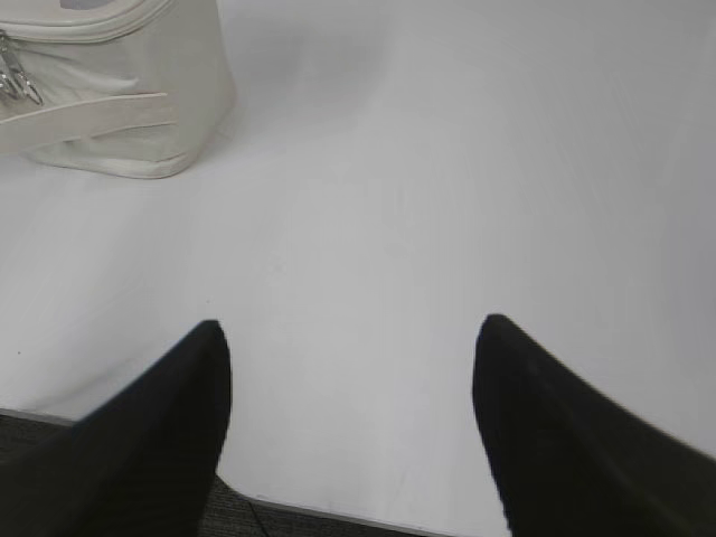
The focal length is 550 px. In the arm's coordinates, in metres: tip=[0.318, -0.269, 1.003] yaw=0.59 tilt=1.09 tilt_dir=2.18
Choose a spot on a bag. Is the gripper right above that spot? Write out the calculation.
Bag: at (111, 88)
Where the gripper would land: below the picture
Error right in the picture ≈ -0.161 m
Error up in the picture ≈ 0.256 m
Picture right, in the arm's axes = (cos(yaw), sin(yaw)) = (cos(0.59), sin(0.59)) = (0.831, 0.556)
Picture up, in the arm's axes = (-sin(yaw), cos(yaw)) = (-0.556, 0.831)
Move = error right × picture right + error up × picture up = -0.161 × (0.831, 0.556) + 0.256 × (-0.556, 0.831) = (-0.276, 0.123) m
Target = tip + move = (0.318, -0.269) + (-0.276, 0.123) = (0.042, -0.146) m
Distance to move = √((-0.276)² + 0.123²) = 0.302 m
Lined up (within 0.02 m)? 0.302 ≥ 0.02, so no
